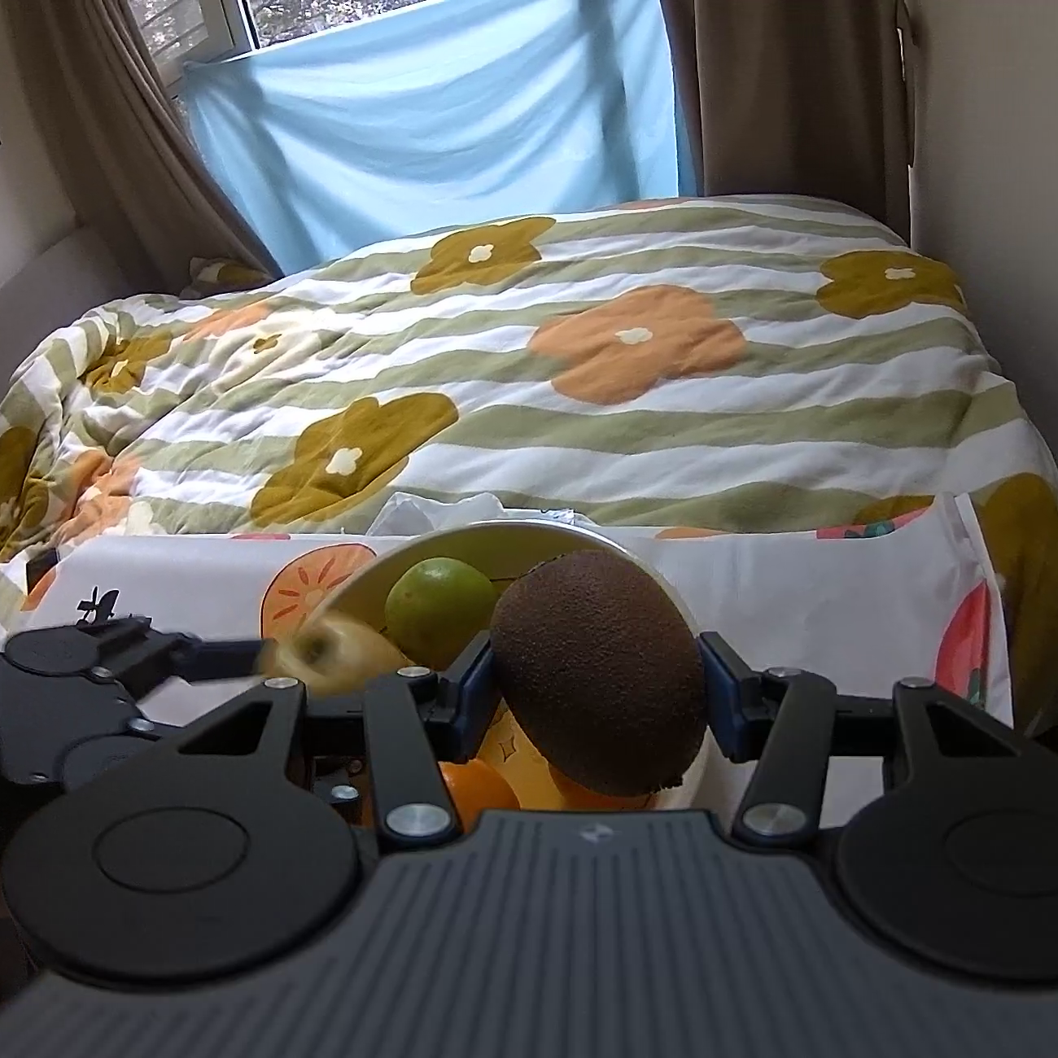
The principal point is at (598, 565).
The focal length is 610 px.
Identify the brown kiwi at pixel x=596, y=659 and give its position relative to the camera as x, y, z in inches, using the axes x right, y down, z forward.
[0.0, 1.2, 4.6]
